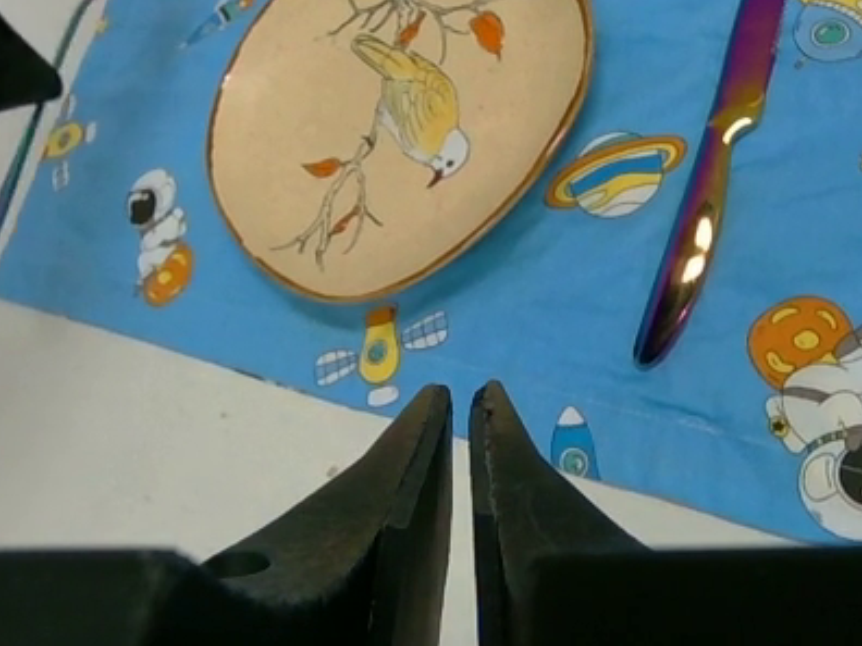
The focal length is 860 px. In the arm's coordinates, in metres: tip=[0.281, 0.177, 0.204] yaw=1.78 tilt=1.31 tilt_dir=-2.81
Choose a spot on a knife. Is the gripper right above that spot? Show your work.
Knife: at (728, 112)
Where the gripper would land: (702, 530)
Offset right in the picture: about 0.031 m
Offset up in the picture: about 0.155 m
Picture right, in the arm's axes = (cos(yaw), sin(yaw)) = (cos(1.78), sin(1.78)) = (-0.208, 0.978)
Picture up, in the arm's axes = (-sin(yaw), cos(yaw)) = (-0.978, -0.208)
Move = offset right * picture right + offset up * picture up = 0.031 * (-0.208, 0.978) + 0.155 * (-0.978, -0.208) = (-0.158, -0.002) m
Target = tip + move = (0.281, 0.177) + (-0.158, -0.002) = (0.123, 0.175) m
Length of the move = sqrt((-0.158)^2 + (-0.002)^2) = 0.158 m
Lined up (within 0.02 m)? 0.158 >= 0.02, so no
